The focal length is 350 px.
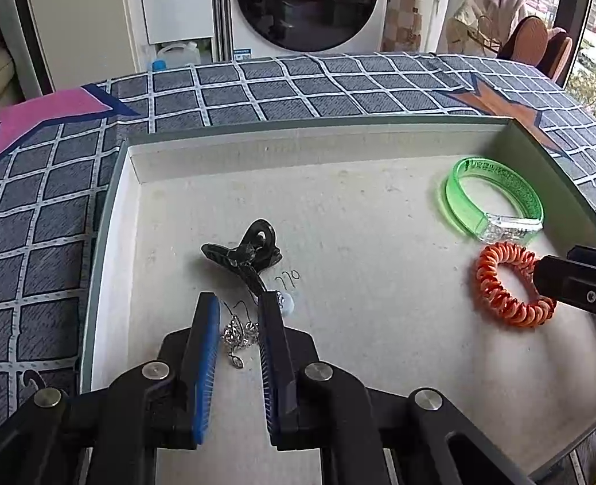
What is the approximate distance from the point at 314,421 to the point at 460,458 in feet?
0.111

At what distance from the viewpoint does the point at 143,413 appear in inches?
2.45

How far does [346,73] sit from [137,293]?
0.289 m

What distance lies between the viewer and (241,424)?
12.7cm

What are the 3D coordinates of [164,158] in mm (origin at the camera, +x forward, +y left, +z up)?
(196, 79, 50)

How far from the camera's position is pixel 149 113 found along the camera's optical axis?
0.262 m

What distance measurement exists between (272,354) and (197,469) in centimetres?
7.1

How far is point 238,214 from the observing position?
0.195 metres

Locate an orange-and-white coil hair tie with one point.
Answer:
(509, 293)

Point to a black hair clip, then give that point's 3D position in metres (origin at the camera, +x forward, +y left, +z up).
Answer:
[245, 256], at (0.155, 0.023, -0.006)

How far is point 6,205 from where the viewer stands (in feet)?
0.621

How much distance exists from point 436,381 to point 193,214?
154mm

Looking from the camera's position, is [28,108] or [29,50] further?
[29,50]

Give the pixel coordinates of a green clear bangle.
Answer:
[494,196]

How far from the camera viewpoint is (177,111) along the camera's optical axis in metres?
0.265

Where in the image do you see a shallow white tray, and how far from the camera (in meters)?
[116,222], 0.155 meters

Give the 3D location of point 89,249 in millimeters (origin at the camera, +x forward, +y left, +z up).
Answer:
(173, 115, -6)

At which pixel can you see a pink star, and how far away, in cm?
(37, 110), 26.1 cm

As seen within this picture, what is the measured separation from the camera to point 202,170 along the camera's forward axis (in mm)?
208

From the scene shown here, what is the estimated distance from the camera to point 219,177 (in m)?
0.212

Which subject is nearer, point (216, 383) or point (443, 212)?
point (216, 383)
